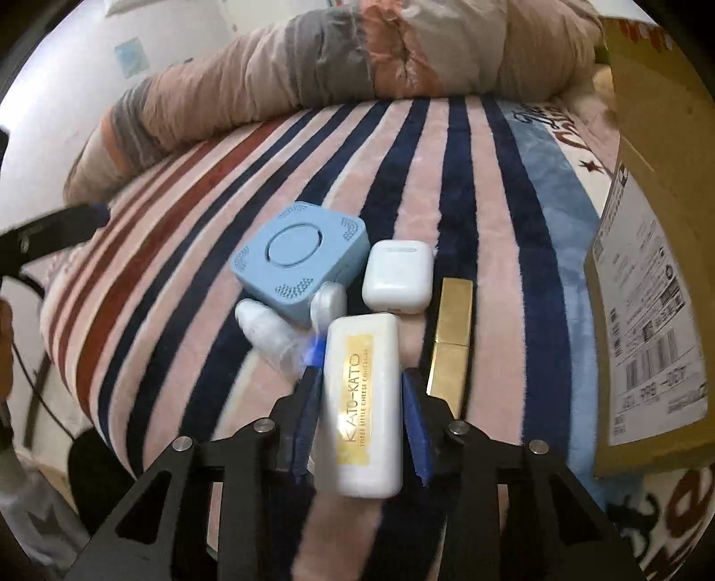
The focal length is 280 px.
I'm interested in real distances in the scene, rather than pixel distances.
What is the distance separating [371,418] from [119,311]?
30.7 centimetres

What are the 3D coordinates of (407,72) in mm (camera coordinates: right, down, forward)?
(91, -418, 356)

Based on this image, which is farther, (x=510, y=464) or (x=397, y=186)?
(x=397, y=186)

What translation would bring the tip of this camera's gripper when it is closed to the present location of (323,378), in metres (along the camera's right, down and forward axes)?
(-0.016, -0.004, -0.011)

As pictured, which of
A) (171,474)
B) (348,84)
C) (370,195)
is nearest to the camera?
(171,474)

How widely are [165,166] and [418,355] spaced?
28.56 inches

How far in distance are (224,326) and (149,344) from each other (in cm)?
8.8

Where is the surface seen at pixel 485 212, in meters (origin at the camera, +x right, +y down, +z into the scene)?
(0.106, -0.076, 0.201)

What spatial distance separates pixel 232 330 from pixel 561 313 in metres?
0.225

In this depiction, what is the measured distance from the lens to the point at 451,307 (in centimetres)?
14.6

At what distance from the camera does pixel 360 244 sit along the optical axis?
176mm

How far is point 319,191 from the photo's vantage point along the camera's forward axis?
25.6 cm

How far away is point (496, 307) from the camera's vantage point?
155 mm

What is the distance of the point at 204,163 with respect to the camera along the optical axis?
0.414 metres

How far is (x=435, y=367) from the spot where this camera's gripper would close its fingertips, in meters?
0.038

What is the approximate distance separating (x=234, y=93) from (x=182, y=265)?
0.426m

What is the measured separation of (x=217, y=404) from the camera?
0.501 ft

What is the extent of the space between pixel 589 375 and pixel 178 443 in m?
0.201

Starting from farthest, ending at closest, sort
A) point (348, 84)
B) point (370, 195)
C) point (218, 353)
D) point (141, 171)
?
1. point (141, 171)
2. point (348, 84)
3. point (370, 195)
4. point (218, 353)

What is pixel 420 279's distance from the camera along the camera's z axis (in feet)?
0.524

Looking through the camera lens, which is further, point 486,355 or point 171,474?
point 486,355

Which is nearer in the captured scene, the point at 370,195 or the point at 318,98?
the point at 370,195

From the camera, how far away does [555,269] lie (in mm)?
159

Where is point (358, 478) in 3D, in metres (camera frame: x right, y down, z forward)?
(0.001, 0.067, 0.091)

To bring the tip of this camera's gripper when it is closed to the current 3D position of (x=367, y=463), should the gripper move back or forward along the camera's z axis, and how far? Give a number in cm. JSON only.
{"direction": "back", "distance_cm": 3.6}

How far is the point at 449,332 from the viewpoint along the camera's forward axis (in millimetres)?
138

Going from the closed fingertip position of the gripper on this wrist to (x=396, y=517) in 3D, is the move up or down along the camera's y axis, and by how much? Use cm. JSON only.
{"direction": "down", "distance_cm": 6.5}
